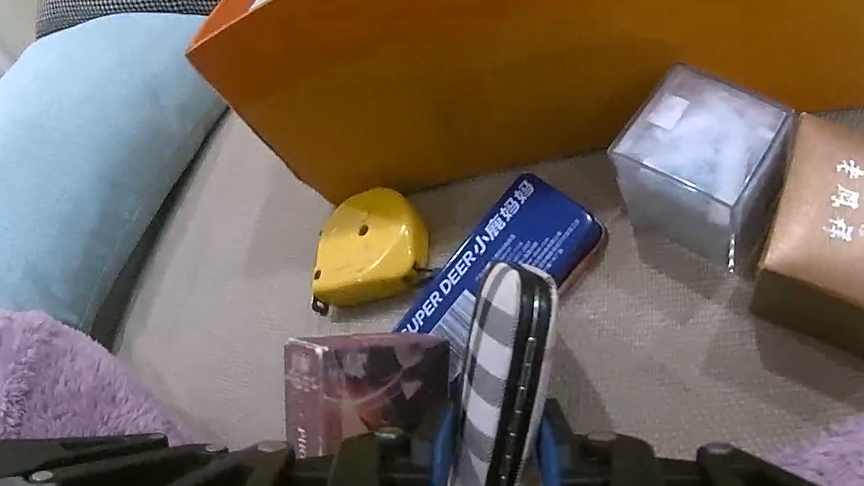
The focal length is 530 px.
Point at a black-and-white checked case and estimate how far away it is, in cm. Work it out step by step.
Pixel: (503, 396)
Edges: (460, 399), (542, 413)
Apparent span = sqrt((542 - 460)^2 + (413 - 399)^2) = 83 px
Real span ≈ 2.0 cm
Depth = focal length * real span / apparent span = 530 * 2.0 / 83 = 12.8 cm
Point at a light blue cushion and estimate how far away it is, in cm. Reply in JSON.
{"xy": [58, 161], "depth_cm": 27.6}
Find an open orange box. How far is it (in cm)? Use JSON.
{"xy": [578, 33], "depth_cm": 15.9}
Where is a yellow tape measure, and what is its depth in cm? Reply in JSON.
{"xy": [371, 246], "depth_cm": 22.0}
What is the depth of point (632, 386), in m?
0.17
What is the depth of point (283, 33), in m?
0.16
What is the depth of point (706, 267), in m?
0.18
